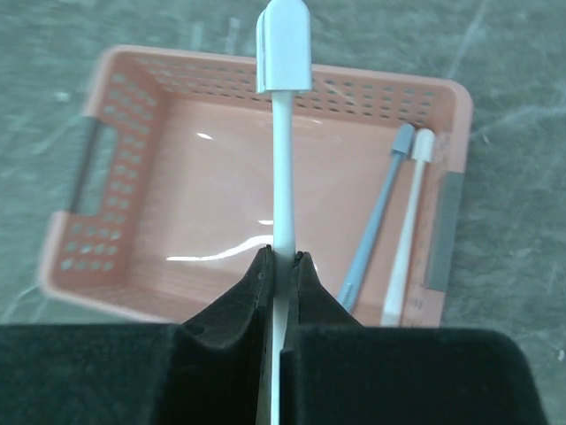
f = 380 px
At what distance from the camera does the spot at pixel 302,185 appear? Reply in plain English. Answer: The z-distance from the camera to the spot at pixel 302,185 is 35.6 cm.
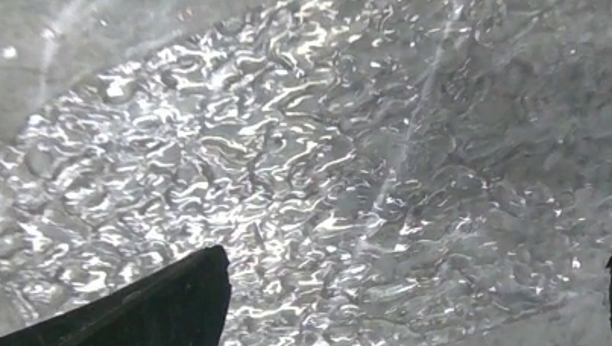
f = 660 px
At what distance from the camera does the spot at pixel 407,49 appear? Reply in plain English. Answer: The z-distance from the camera to the spot at pixel 407,49 is 18.8 cm.
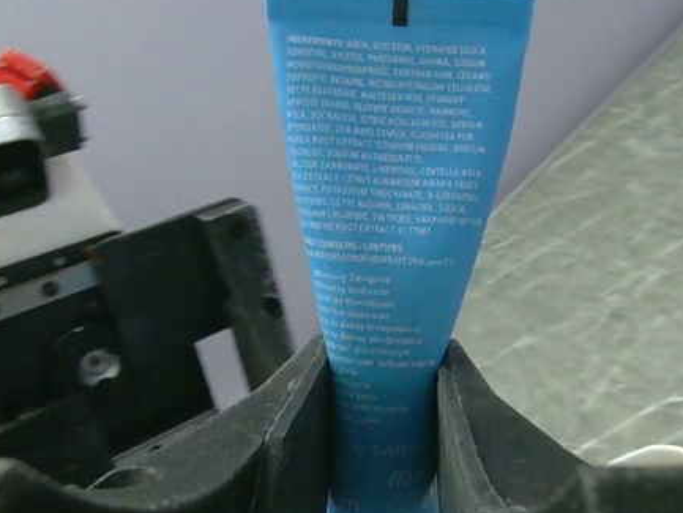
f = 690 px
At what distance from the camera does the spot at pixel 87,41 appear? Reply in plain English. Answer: The z-distance from the camera to the spot at pixel 87,41 is 68.0 cm.
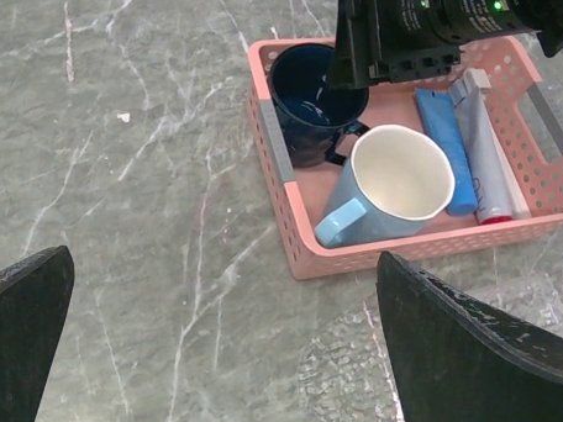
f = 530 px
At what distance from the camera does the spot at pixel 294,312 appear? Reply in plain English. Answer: The z-distance from the camera to the spot at pixel 294,312 is 46.0 cm.
